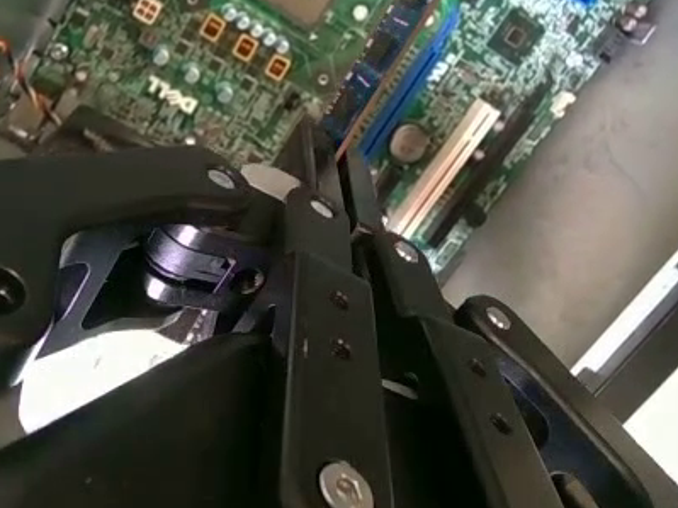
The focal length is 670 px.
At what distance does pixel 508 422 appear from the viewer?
8.7 centimetres

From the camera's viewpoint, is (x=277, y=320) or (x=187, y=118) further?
(x=187, y=118)

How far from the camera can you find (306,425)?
70 millimetres

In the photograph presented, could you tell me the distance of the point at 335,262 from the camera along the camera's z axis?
10.9 centimetres

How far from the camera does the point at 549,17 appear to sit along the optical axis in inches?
13.23

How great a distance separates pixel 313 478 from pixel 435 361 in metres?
0.033

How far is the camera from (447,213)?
1.226ft

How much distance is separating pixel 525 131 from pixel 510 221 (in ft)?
0.161

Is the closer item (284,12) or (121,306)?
(121,306)

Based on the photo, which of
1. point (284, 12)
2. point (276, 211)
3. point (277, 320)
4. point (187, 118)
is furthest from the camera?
point (187, 118)

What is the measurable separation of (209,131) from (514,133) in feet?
0.519

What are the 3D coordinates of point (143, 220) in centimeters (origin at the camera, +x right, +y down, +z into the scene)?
(-2.8, -0.5, 9.4)

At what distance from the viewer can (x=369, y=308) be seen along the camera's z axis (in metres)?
0.095

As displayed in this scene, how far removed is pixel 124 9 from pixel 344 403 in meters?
0.287

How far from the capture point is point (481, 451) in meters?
0.079

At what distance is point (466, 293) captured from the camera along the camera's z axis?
0.374m

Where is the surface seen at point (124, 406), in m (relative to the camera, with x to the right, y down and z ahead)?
(-0.022, 0.016, 0.069)
